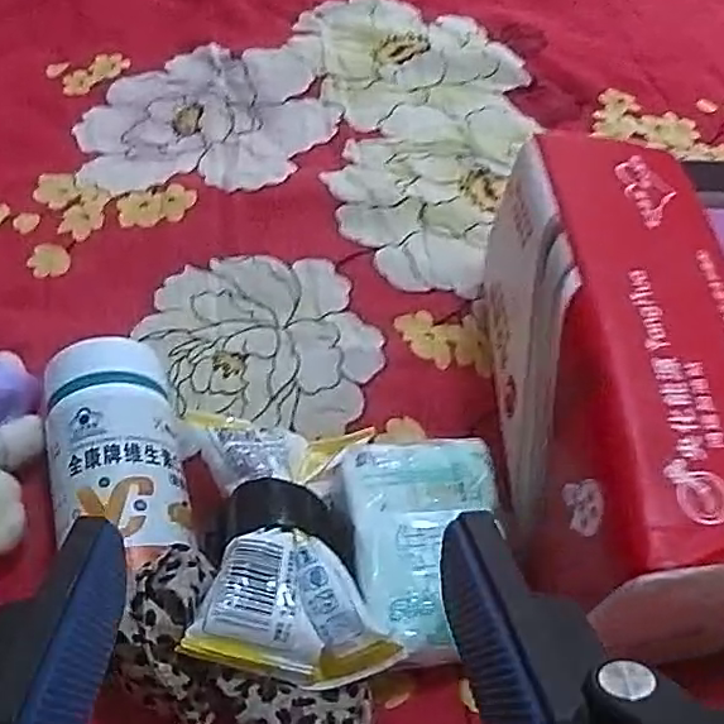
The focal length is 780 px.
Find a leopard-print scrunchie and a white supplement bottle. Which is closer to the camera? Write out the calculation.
Leopard-print scrunchie: pixel (243, 689), depth ≈ 21.2 cm
White supplement bottle: pixel (115, 452), depth ≈ 25.8 cm
Compare the depths: 21.2 < 25.8
Closer to the camera: leopard-print scrunchie
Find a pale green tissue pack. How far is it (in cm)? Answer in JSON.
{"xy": [418, 509], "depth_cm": 24.6}
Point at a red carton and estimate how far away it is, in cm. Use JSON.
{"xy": [639, 383], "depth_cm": 20.6}
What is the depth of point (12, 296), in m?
0.363
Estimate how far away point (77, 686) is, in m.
0.090
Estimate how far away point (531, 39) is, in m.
0.481
